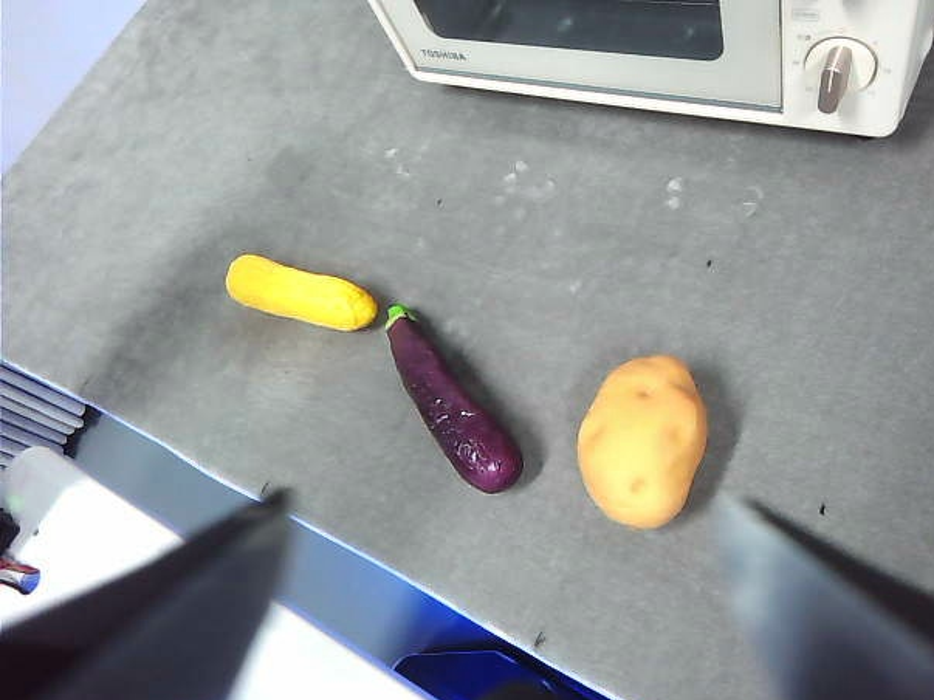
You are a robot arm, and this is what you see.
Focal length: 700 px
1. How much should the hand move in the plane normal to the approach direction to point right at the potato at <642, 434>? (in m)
right by 0.067 and down by 0.083
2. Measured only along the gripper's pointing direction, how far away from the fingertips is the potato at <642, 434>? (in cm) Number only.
19.5
